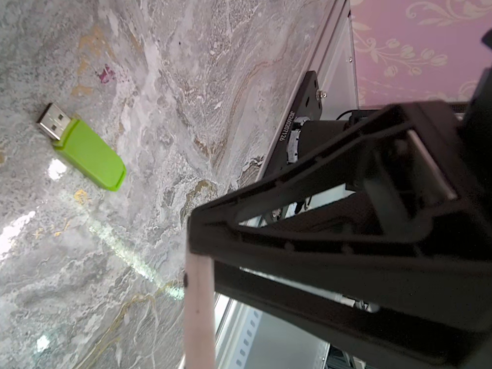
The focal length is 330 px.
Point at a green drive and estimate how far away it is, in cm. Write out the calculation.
Location: (85, 153)
Edge pixels: (43, 112), (121, 183)
Apparent size = √((121 − 43)² + (183 − 112)²) = 105 px
True size ≈ 5.4 cm
Depth = focal length × true size ÷ apparent size = 330 × 5.4 ÷ 105 = 17.0 cm
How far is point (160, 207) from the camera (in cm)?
23.5
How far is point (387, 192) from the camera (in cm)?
10.0
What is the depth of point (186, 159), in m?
0.253
